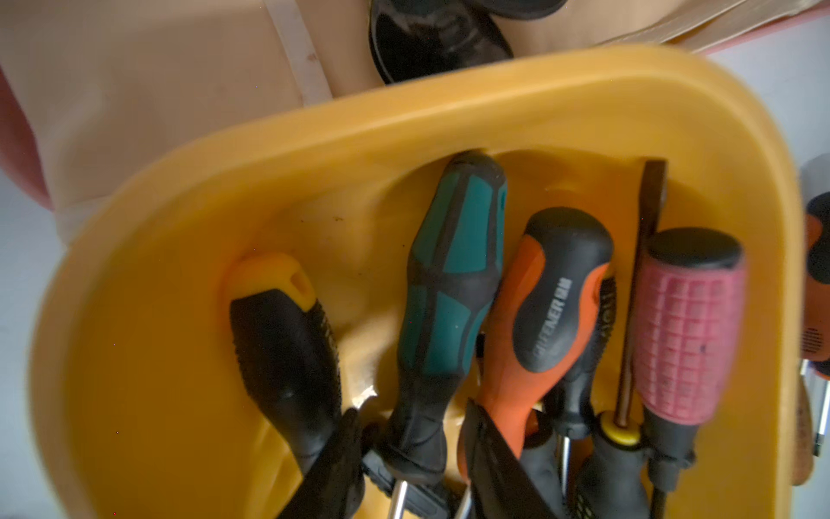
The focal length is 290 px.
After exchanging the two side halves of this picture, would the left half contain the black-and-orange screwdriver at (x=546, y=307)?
yes
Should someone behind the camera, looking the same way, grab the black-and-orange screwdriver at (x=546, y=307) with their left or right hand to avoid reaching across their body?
right
